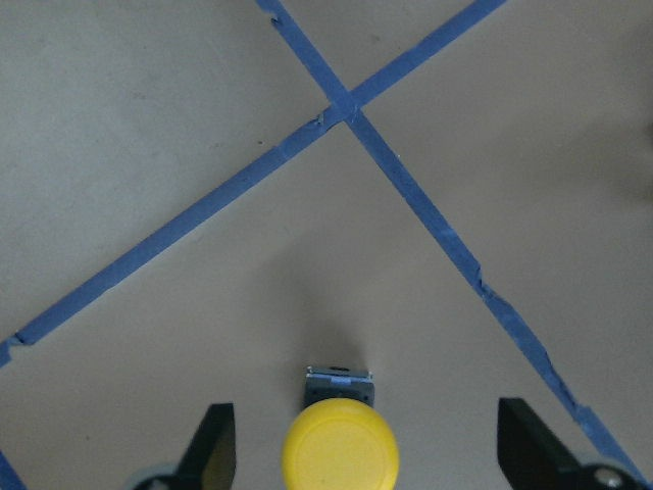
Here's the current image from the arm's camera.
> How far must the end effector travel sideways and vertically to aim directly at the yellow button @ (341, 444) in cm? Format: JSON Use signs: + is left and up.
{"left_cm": 0.8, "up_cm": -0.3}
